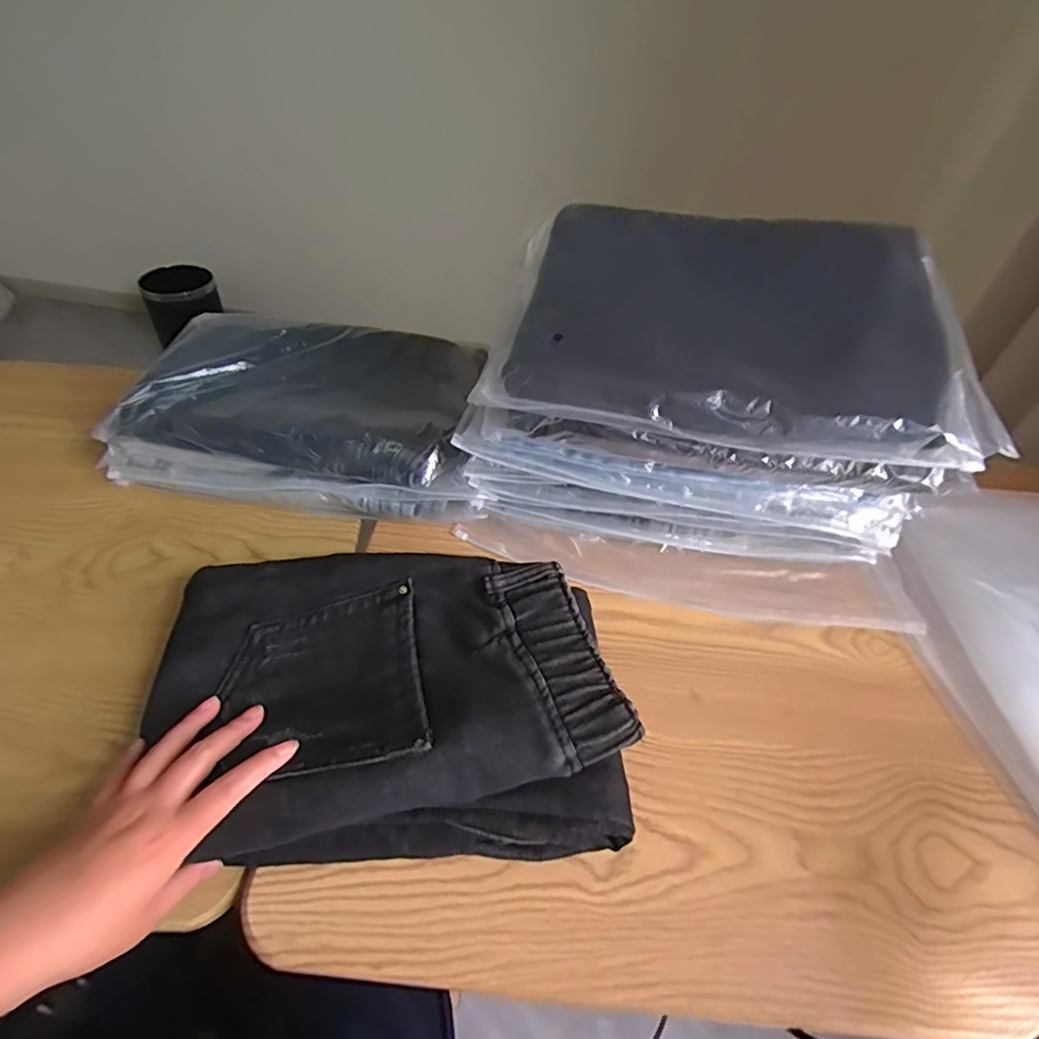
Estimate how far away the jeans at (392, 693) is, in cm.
40.9
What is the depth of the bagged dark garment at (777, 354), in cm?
44.6
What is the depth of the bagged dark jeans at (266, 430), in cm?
60.8
